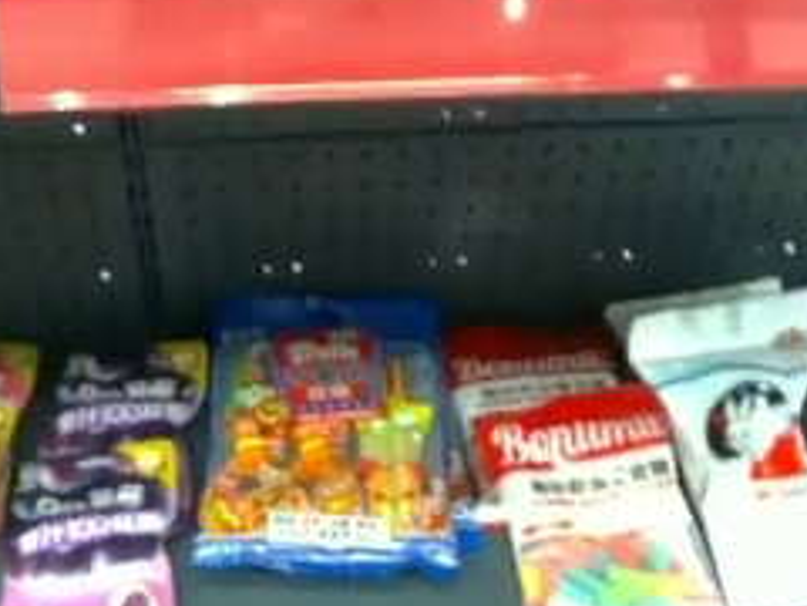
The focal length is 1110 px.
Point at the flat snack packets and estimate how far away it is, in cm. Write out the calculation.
Location: (341, 456)
Opposite edges: (206, 437), (448, 437)
Apparent size = 448 − 206 = 242 px
Actual size ≈ 15.5 cm
Depth = focal length × actual size / apparent size = 1110 × 15.5 / 242 = 71.1 cm
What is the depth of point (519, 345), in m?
0.808
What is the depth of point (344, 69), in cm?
35.3
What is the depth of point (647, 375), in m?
0.721
